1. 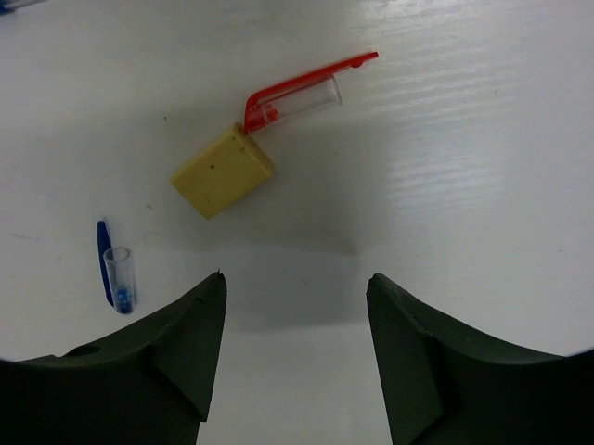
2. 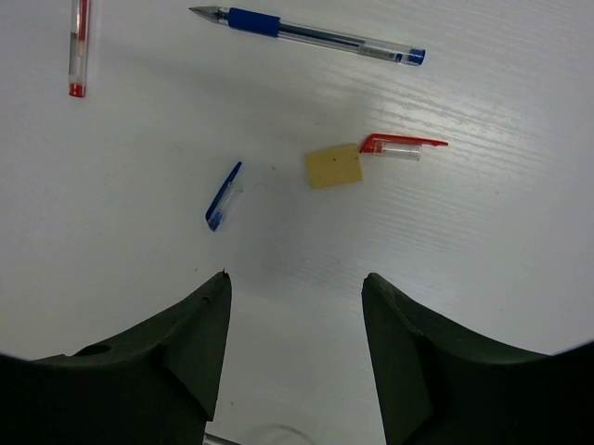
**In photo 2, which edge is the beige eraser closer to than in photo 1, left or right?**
Right

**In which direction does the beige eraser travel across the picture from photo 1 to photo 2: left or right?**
Right

